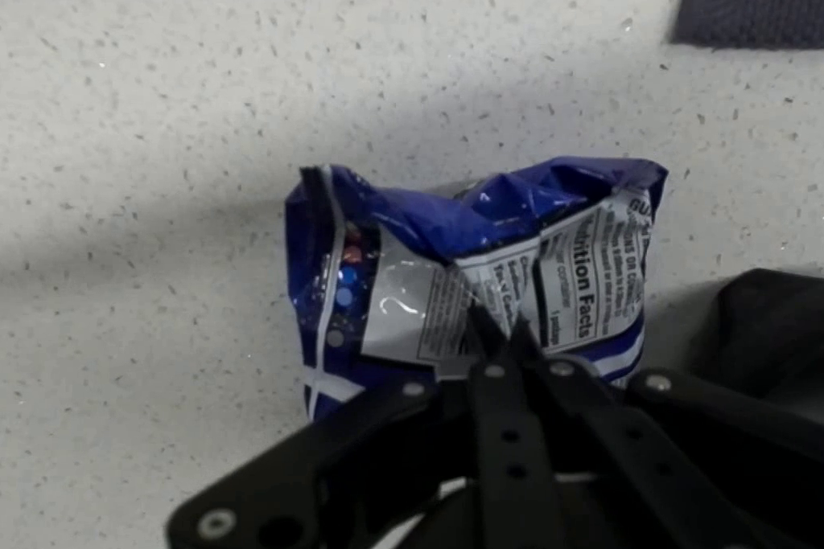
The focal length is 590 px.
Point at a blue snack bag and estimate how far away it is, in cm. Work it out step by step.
Pixel: (404, 298)
Opposite edges: (288, 294), (645, 281)
Span in pixels = sqrt((645 - 288)**2 + (294 - 281)**2) = 357 px
Actual span ~ 10.1 cm
Distance from the camera = focal length * actual span / span in pixels = 590 * 10.1 / 357 = 16.7 cm
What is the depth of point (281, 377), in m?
0.235
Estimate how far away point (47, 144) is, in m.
0.193
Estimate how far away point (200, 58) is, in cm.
18.1
